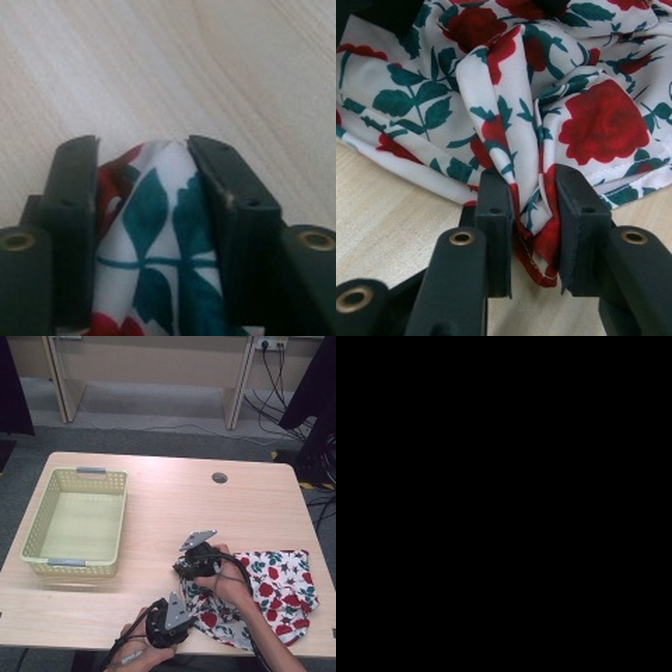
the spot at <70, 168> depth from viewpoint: 7.9 centimetres
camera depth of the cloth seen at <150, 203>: 8.0 centimetres
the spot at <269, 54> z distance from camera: 13.5 centimetres
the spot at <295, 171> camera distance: 12.4 centimetres
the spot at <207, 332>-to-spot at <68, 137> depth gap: 4.2 centimetres
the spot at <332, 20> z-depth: 14.3 centimetres
